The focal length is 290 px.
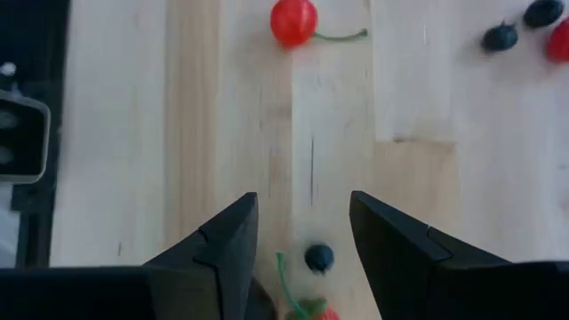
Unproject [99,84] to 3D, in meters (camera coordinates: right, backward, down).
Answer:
(-0.112, -0.176, -0.045)

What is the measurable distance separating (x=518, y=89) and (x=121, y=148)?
8.93 inches

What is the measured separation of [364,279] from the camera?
0.502ft

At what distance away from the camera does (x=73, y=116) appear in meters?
0.175

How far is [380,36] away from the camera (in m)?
0.166

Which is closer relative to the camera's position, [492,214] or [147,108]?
[492,214]

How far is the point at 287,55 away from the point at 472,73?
104mm

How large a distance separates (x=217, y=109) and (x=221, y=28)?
5.0cm

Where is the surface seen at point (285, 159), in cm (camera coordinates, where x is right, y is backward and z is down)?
(0.2, -16.3, 0.0)

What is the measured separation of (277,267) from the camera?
0.157m

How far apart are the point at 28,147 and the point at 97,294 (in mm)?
162

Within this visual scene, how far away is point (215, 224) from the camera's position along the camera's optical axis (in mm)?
78

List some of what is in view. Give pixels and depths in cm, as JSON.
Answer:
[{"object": "small dark berry", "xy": [319, 258], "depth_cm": 15.0}, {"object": "red cherry", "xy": [293, 20], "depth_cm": 15.1}]

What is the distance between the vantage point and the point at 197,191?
164mm

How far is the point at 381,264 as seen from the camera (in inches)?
3.41

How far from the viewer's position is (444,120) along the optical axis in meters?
0.158
